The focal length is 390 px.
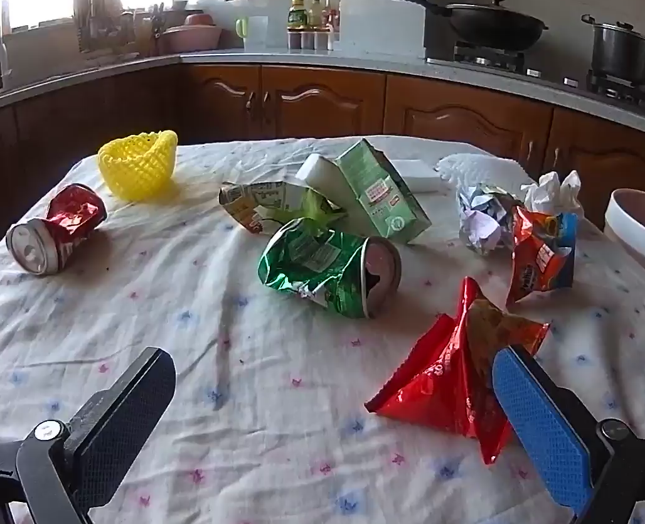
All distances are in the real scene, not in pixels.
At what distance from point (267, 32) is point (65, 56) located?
3.142ft

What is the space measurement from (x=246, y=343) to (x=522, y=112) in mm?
887

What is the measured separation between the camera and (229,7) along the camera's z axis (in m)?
1.737

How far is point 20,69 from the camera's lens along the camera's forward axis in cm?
109.2

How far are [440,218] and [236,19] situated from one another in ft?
6.340

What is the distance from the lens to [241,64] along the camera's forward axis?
1212 millimetres

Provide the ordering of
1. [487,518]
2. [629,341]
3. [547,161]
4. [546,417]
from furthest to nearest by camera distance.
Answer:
[547,161] > [629,341] > [487,518] > [546,417]

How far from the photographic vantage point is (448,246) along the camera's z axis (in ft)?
1.080

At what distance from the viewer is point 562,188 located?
0.343 metres

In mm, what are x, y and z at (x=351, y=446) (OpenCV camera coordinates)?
(13, 89, 171)

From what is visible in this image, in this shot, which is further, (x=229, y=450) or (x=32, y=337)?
(x=32, y=337)

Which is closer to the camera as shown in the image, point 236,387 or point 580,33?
point 236,387

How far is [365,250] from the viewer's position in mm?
229

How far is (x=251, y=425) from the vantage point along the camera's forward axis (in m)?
0.180

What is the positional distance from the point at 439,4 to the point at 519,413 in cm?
142.2

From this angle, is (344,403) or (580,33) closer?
(344,403)

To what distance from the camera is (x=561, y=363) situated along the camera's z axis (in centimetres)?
20.6

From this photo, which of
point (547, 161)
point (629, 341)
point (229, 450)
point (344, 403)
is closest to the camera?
point (229, 450)

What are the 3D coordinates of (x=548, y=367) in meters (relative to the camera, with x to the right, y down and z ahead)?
(0.139, 0.068, 0.205)

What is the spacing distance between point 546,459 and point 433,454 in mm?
104

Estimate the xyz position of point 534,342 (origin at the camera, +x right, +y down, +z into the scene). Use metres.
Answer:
(0.101, 0.040, 0.163)

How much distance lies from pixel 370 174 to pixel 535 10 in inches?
52.10

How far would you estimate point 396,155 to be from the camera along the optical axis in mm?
531
